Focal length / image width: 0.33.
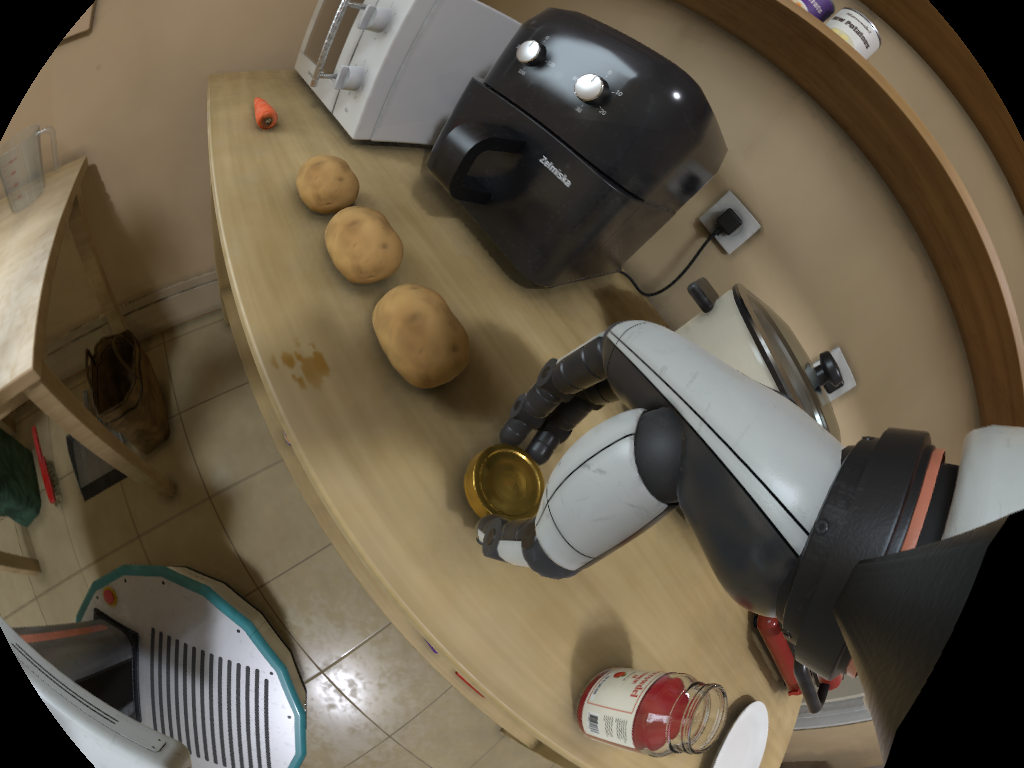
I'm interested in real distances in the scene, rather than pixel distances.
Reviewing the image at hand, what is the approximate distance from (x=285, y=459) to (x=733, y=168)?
1157 mm

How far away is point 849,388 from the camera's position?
1.314 feet

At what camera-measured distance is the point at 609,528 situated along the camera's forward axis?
10.2 centimetres

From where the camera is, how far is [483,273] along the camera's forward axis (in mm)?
376

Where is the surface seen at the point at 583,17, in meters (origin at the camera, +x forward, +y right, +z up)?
(0.203, 0.075, 0.384)

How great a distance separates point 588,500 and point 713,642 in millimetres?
400

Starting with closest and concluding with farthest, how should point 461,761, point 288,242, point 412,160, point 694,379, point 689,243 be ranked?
point 694,379 → point 288,242 → point 412,160 → point 689,243 → point 461,761

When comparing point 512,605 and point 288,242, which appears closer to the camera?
point 512,605

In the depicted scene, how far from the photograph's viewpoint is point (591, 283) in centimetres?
50.7

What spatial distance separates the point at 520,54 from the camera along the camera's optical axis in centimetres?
23.5

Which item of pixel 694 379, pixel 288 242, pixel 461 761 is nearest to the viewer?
pixel 694 379

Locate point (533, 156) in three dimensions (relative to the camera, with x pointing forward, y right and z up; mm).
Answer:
(296, 22, 233)

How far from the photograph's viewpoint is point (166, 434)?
2.144ft

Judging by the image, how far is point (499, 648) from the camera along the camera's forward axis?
0.617 feet

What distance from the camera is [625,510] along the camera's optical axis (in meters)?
0.098

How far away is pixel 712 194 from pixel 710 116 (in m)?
0.310

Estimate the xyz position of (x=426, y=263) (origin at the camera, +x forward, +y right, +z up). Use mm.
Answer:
(336, -90, 126)

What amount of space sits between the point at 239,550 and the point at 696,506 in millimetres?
1112

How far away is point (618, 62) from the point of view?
201 millimetres

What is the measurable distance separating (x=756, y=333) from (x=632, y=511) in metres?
0.255

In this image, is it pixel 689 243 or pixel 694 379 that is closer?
pixel 694 379

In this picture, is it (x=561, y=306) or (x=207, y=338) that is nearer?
(x=561, y=306)

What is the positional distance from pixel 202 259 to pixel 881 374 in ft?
5.782
